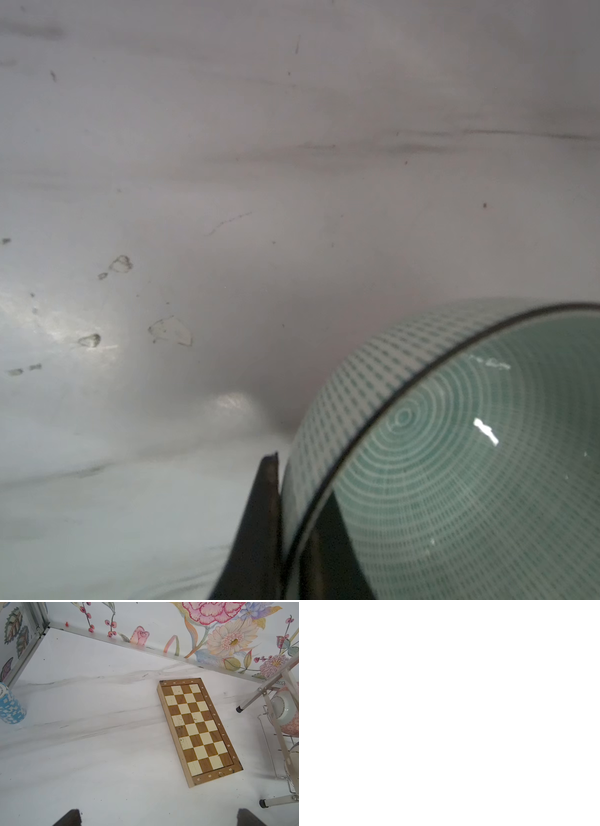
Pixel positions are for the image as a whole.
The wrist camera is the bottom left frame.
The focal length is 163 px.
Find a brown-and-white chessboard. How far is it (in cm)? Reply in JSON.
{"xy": [199, 729], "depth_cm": 36.2}
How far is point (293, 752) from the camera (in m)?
0.307
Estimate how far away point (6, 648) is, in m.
0.384
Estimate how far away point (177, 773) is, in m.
0.339
